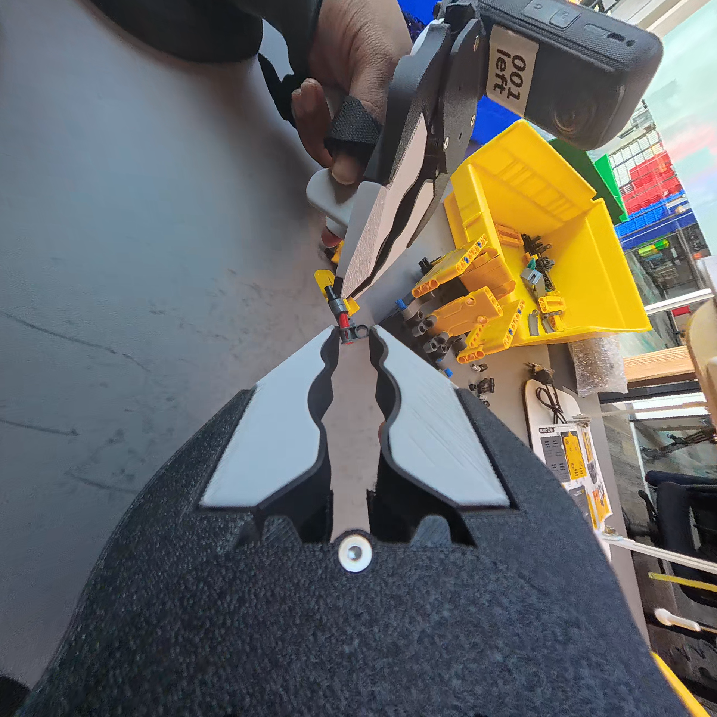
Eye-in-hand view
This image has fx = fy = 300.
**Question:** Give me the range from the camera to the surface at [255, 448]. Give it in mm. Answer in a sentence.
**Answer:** Seen from the camera, the surface at [255, 448] lies at a depth of 75 millimetres.

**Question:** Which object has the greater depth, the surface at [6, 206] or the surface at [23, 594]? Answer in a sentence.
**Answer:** Of the surface at [6, 206] and the surface at [23, 594], the one with the larger depth is the surface at [6, 206].

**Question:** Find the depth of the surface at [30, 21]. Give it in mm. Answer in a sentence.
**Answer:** Seen from the camera, the surface at [30, 21] lies at a depth of 151 millimetres.

